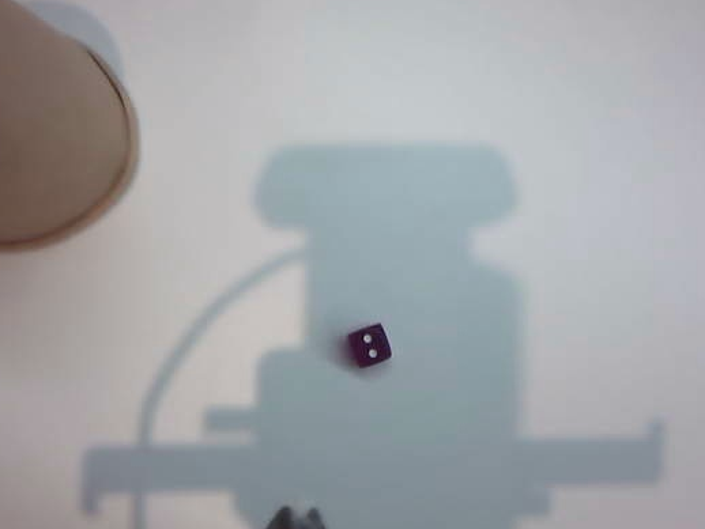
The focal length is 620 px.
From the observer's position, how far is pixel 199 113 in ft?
0.696

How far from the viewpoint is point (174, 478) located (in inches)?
8.09

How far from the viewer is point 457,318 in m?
0.211

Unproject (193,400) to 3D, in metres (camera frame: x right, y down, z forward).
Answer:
(-0.053, 0.045, 0.207)

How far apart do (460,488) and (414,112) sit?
0.129m

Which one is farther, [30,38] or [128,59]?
[128,59]

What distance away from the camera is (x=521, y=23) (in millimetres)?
216

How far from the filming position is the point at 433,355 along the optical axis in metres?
0.210

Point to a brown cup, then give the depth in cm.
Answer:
(8, 121), 14.7 cm

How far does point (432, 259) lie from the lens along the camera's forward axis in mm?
212

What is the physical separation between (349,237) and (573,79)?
0.096m

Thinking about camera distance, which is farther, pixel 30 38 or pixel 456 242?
pixel 456 242

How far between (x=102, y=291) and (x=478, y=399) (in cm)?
13.1

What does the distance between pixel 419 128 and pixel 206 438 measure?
12.8 cm

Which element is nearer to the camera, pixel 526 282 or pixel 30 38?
pixel 30 38

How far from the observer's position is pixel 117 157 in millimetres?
202

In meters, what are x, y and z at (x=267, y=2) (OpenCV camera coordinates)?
(-0.029, -0.090, 0.214)

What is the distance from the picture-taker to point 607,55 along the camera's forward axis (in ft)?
0.711
